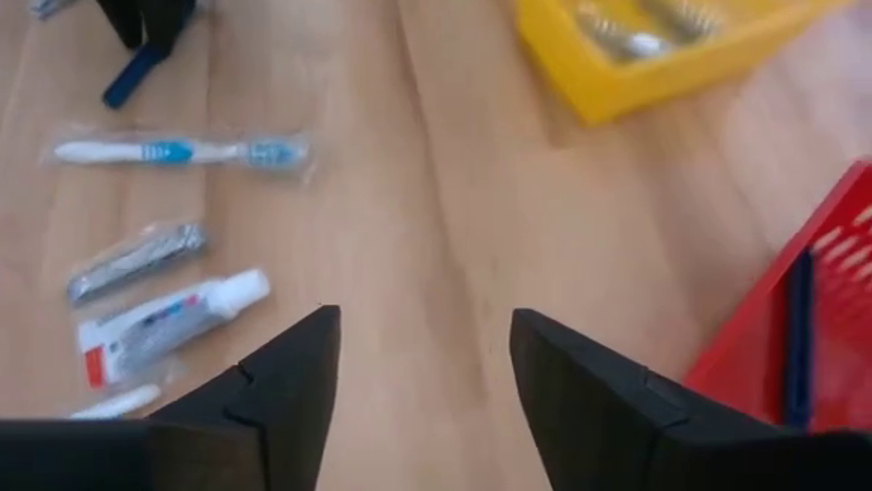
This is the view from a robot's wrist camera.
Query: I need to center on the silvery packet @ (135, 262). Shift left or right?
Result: left
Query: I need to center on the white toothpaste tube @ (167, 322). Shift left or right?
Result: left
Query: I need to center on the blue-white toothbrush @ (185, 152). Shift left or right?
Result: left
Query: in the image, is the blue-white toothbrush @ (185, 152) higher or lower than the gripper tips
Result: higher
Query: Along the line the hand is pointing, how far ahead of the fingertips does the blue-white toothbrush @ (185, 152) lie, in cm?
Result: about 19.6 cm
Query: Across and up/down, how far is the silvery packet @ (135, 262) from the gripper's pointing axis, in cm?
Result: 14.7 cm left, 4.7 cm down
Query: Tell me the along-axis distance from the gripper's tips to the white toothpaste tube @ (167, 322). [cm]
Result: about 11.4 cm
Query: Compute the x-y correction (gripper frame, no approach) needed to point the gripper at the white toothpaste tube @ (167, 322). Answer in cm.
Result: 12.0 cm left, 6.5 cm down
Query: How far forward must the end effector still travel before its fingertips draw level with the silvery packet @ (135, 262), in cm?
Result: about 14.5 cm
